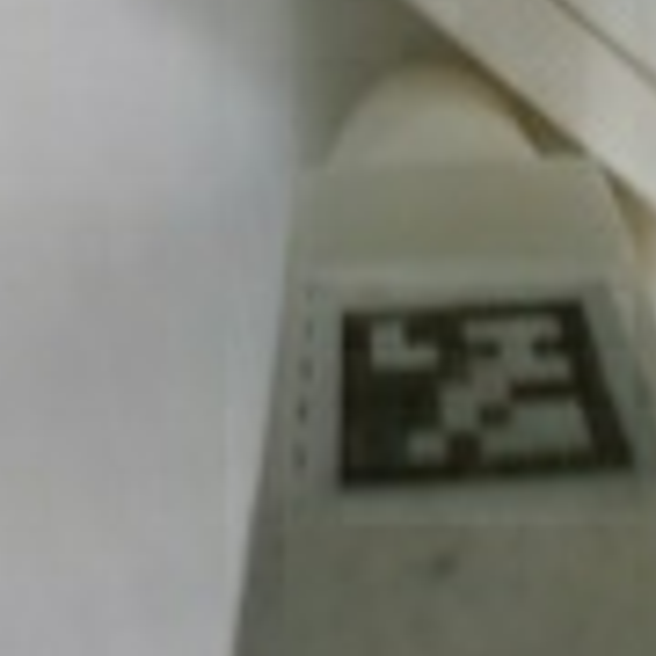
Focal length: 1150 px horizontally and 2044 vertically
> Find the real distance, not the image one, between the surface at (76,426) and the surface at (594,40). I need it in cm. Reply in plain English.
About 7.2cm, straight-line.
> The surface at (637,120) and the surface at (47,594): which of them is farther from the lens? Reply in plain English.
My answer is the surface at (47,594).
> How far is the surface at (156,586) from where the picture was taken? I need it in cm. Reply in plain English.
It's roughly 15.3cm from the lens.
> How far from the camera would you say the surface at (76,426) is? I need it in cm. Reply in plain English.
15.1cm or so.
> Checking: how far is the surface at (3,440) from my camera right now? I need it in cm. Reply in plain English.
Estimated at 15.1cm.
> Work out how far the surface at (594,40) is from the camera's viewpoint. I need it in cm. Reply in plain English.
I'd estimate 11.9cm.
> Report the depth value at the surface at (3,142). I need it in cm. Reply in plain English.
Its depth is about 14.7cm.
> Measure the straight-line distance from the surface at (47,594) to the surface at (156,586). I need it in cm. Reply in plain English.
Roughly 1.4cm.
